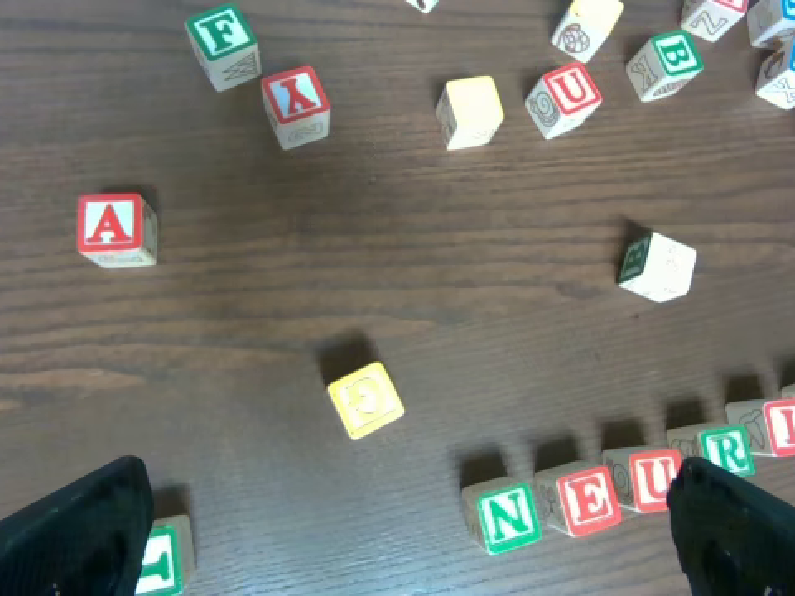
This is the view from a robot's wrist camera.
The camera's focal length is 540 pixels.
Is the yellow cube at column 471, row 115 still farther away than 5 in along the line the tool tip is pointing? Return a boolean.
true
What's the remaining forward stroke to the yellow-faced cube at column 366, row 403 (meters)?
about 0.15 m
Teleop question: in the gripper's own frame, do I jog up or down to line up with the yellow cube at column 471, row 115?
up
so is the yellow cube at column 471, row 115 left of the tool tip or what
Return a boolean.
false
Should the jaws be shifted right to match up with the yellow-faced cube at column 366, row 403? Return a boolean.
false
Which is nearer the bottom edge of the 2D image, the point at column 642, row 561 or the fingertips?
the point at column 642, row 561
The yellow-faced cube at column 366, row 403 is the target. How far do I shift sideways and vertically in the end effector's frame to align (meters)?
left: 0.02 m / down: 0.09 m
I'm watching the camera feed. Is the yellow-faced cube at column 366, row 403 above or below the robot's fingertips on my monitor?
above
